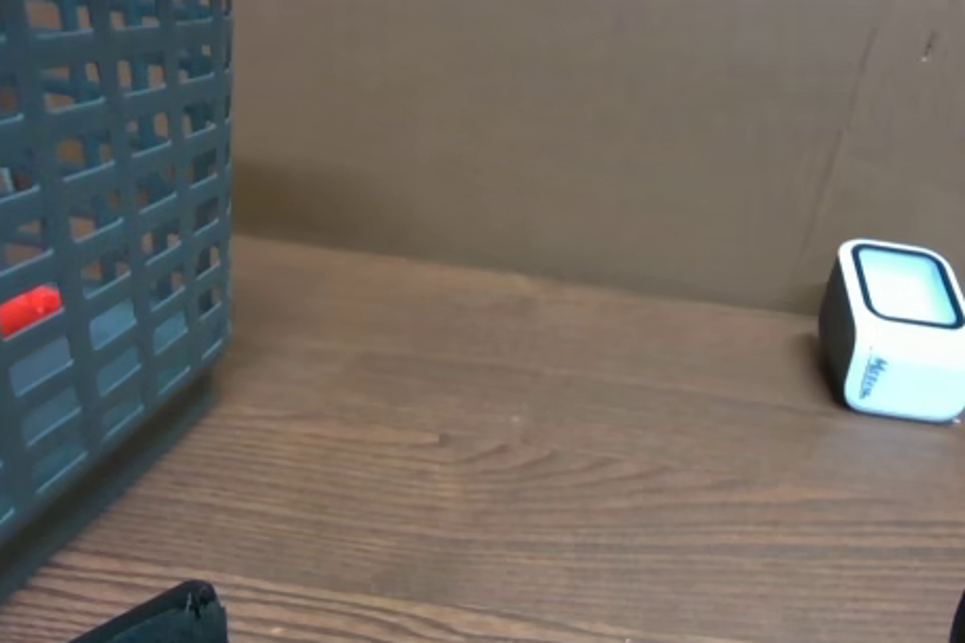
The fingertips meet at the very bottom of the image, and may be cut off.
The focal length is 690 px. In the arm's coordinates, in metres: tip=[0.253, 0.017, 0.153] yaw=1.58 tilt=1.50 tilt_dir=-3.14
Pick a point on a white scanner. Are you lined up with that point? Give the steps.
White scanner: pixel (904, 336)
Going straight down, the gripper lands: below the image
Gap right in the image ≈ 0.238 m
Gap up in the image ≈ 0.355 m
Image right, in the arm's axes = (cos(yaw), sin(yaw)) = (cos(1.58), sin(1.58)) = (-0.009, 1.000)
Image up, in the arm's axes = (-sin(yaw), cos(yaw)) = (-1.000, -0.009)
Move = gap right * image right + gap up * image up = 0.238 * (-0.009, 1.000) + 0.355 * (-1.000, -0.009) = (-0.357, 0.235) m
New position = tip + move = (0.253, 0.017) + (-0.357, 0.235) = (-0.104, 0.252) m
Distance to move = sqrt((-0.357)^2 + 0.235^2) = 0.427 m
Lined up (within 0.02 m)? 0.427 >= 0.02, so no
